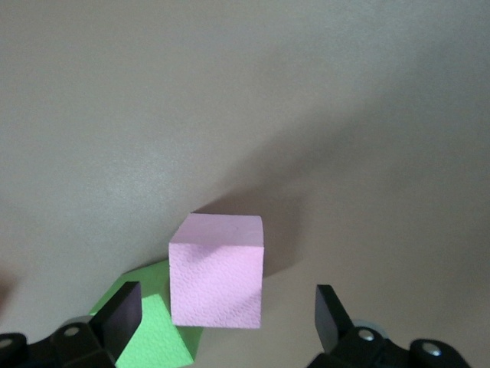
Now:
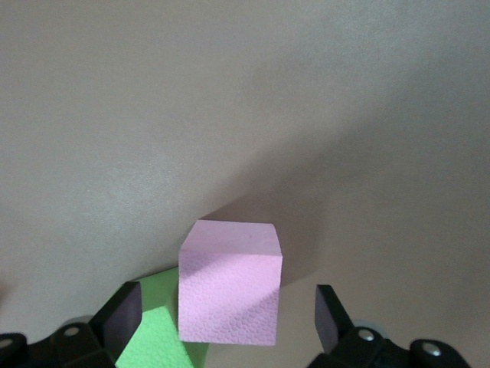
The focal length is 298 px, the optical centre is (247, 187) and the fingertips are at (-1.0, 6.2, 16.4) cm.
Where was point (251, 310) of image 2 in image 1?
[237, 296]
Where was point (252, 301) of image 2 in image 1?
[237, 288]
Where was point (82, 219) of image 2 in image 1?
[82, 215]
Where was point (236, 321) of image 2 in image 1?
[224, 307]
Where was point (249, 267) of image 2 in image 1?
[234, 257]
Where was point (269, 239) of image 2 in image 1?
[254, 231]
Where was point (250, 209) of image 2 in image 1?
[240, 202]
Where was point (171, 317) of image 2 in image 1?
[165, 303]
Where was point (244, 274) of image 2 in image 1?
[229, 264]
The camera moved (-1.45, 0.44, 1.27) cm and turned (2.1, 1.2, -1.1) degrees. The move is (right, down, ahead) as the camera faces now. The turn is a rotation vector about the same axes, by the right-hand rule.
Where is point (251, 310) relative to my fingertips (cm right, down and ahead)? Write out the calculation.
Match in image 1: (237, 296)
Lens distortion: small
Without the rotation = (237, 296) rotated by (-2.1, -1.2, 1.1) degrees = (228, 308)
Parallax in x = 228 - 251 = -23 px
Pixels from centre = 228 - 247 = -19 px
Depth = (focal length * move right - pixels from centre * move ahead) / parallax = (298 * (-1.45) - (-19) * 1.27) / (-23) = (-432.1 - (-24.13)) / (-23) = -407.97 / (-23) = 17.7 cm
Right of the camera = (x - centre x) * depth / focal length = (251 - 247) * 17.7 / 298 = 0.2 cm
Down from the camera = (y - centre y) * depth / focal length = (310 - 187) * 17.7 / 298 = 7.3 cm
From the fingertips = (right, down, depth) - fingertips = (0.2, 7.3, 17.7) - (-1.0, 6.2, 16.4) = (1.2, 1.1, 1.3) cm
Between the fingers? maybe
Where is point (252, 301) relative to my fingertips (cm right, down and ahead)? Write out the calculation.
Match in image 1: (237, 288)
Lens distortion: small
Without the rotation = (237, 288) rotated by (-2.1, -1.2, 1.1) degrees = (229, 300)
Parallax in x = 229 - 252 = -23 px
Pixels from centre = 229 - 247 = -18 px
Depth = (focal length * move right - pixels from centre * move ahead) / parallax = (298 * (-1.45) - (-18) * 1.27) / (-23) = (-432.1 - (-22.86)) / (-23) = -409.24 / (-23) = 17.8 cm
Right of the camera = (x - centre x) * depth / focal length = (252 - 247) * 17.8 / 298 = 0.3 cm
Down from the camera = (y - centre y) * depth / focal length = (301 - 187) * 17.8 / 298 = 6.8 cm
From the fingertips = (right, down, depth) - fingertips = (0.3, 6.8, 17.8) - (-1.0, 6.2, 16.4) = (1.3, 0.6, 1.4) cm
Between the fingers? maybe
